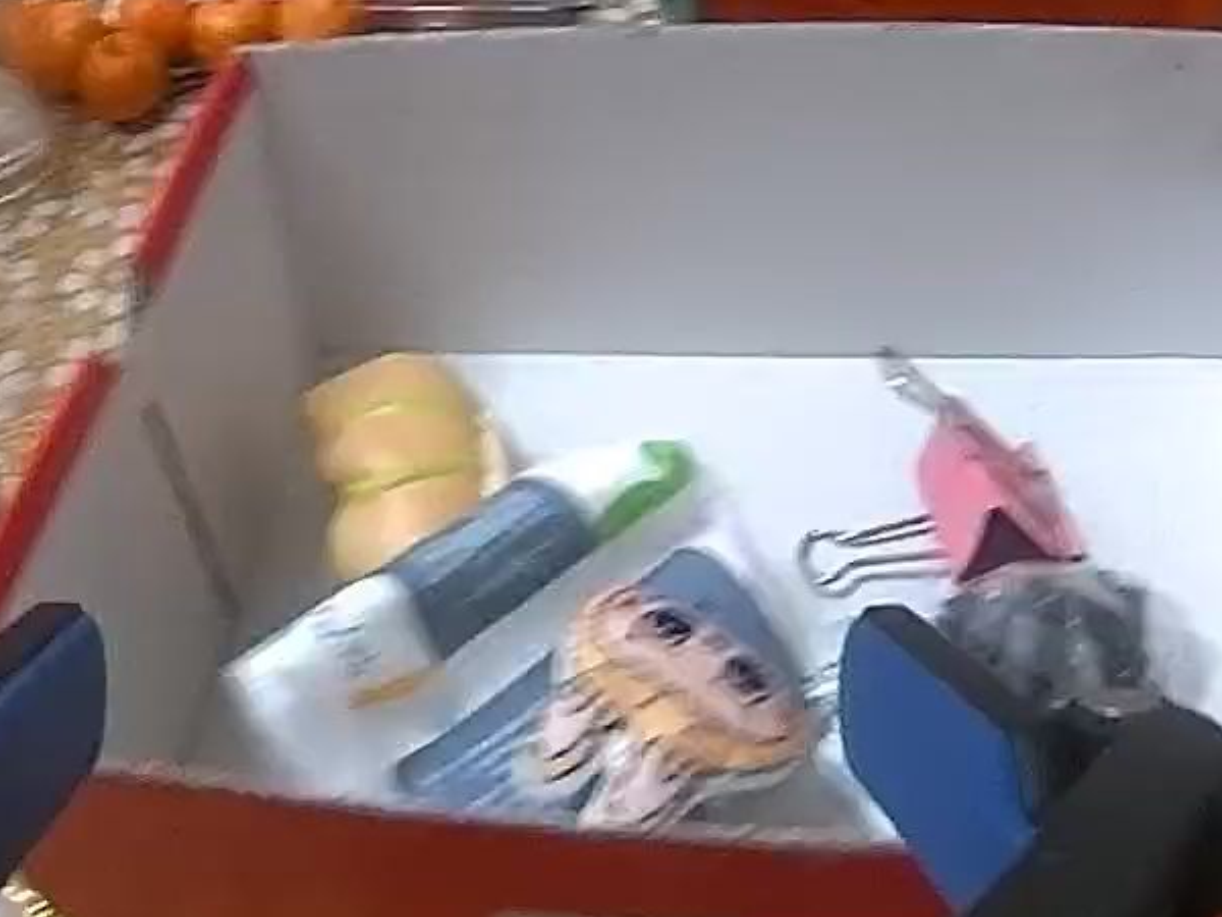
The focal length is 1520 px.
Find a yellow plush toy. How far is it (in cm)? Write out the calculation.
Location: (402, 455)
Endpoints: (325, 487), (483, 416)
Apparent size = √((483 − 325)² + (487 − 416)²) = 173 px
True size ≈ 4.1 cm
Distance = focal length × true size ÷ apparent size = 1520 × 4.1 ÷ 173 = 36.0 cm
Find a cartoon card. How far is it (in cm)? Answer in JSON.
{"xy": [677, 689], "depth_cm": 28.1}
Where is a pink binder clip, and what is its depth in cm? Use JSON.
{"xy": [992, 506], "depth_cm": 32.9}
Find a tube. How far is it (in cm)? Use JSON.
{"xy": [473, 577], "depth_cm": 30.5}
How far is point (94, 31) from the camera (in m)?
0.57
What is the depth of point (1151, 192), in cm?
36.5
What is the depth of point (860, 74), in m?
0.36
